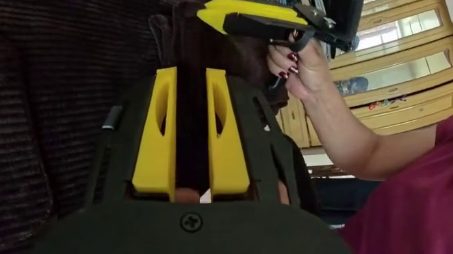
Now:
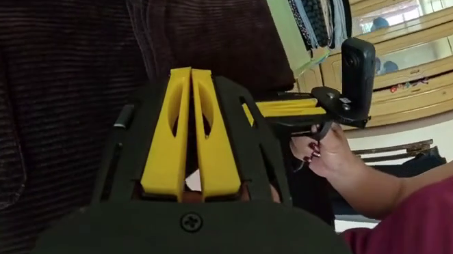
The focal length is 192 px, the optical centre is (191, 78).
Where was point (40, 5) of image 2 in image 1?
[66, 7]
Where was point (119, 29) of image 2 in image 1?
[142, 41]
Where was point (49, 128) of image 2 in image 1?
[74, 144]
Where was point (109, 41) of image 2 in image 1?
[132, 53]
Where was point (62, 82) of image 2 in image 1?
[88, 94]
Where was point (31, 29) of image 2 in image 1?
[55, 32]
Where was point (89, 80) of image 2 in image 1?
[115, 93]
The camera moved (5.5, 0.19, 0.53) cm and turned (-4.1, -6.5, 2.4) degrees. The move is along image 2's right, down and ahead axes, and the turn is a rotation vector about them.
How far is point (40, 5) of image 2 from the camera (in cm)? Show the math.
Match in image 1: (66, 7)
Lens distortion: too large to triangulate
Estimated depth ≈ 16.1 cm
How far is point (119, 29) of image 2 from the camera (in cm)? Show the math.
Match in image 1: (142, 41)
Lens distortion: too large to triangulate
Estimated depth ≈ 23.3 cm
